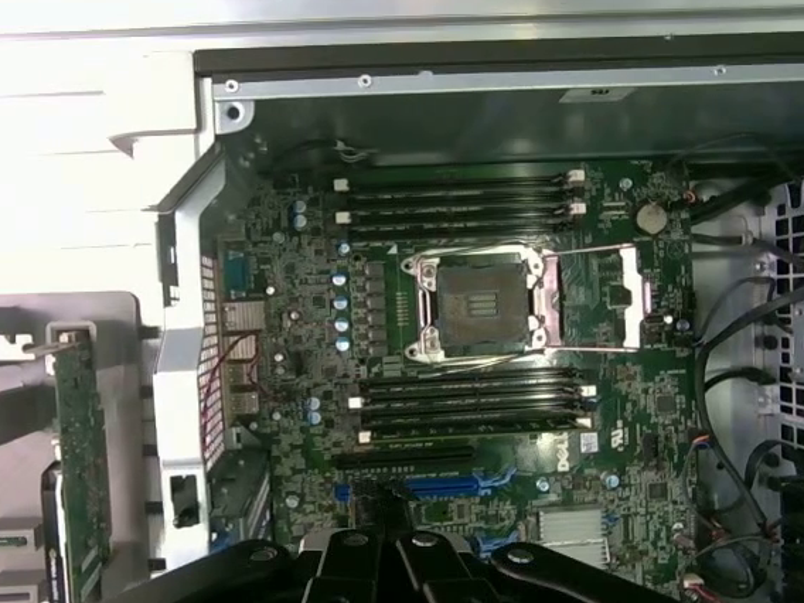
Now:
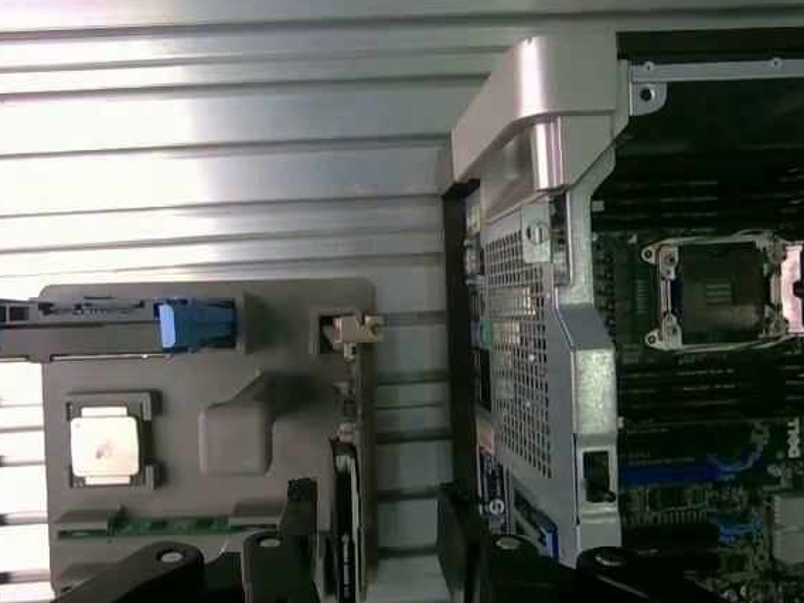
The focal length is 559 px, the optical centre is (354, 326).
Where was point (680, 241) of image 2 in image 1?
[441, 252]
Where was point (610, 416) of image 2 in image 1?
[195, 441]
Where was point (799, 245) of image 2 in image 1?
[556, 256]
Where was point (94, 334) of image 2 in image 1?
out of view
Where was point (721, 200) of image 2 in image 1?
[483, 210]
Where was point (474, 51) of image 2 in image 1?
hidden
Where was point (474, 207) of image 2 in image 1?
hidden
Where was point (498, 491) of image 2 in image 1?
hidden
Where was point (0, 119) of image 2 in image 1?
out of view
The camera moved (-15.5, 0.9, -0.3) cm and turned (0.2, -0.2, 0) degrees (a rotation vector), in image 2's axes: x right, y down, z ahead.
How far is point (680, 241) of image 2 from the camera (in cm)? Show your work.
Match in image 1: (441, 252)
Lens distortion: small
Without the rotation = (441, 252) rotated by (-0.2, 0.2, 0) degrees = (443, 254)
Shift in x = 443 - 680 = -237 px
Pixels from centre = 443 - 354 = 89 px
Depth = (focal length * move right - pixels from centre * move ahead) / shift = (559 * (-15.5) - 89 * (-0.3)) / (-237) = (-8664.5 - (-26.7)) / (-237) = -8637.8 / (-237) = 36.4 cm
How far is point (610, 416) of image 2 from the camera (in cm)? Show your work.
Match in image 1: (195, 441)
Lens distortion: small
Without the rotation = (195, 441) rotated by (-0.2, 0.2, 0) degrees = (197, 443)
Shift in x = 197 - 610 = -413 px
Pixels from centre = 197 - 354 = -157 px
Depth = (focal length * move right - pixels from centre * move ahead) / shift = (559 * (-15.5) - (-157) * (-0.3)) / (-413) = (-8664.5 - 47.1) / (-413) = -8711.6 / (-413) = 21.1 cm
